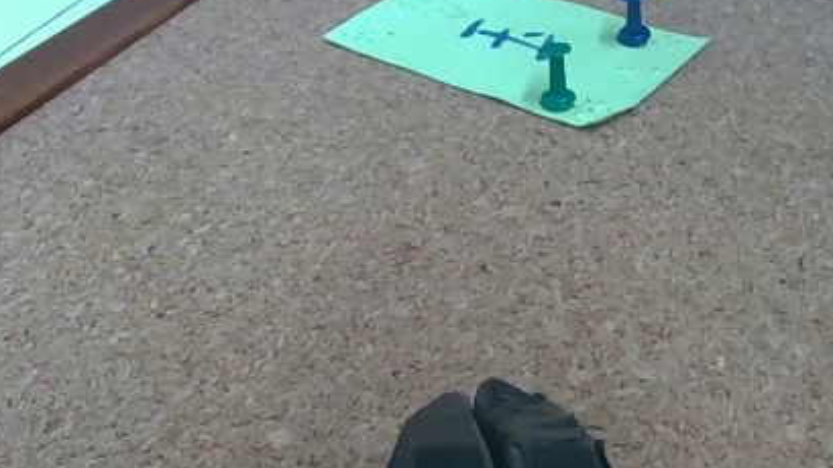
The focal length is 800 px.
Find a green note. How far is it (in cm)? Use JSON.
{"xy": [436, 29], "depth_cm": 19.3}
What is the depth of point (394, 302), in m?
0.128
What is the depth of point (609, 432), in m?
0.109
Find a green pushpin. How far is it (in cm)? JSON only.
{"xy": [559, 98], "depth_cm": 16.5}
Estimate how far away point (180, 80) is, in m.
0.180
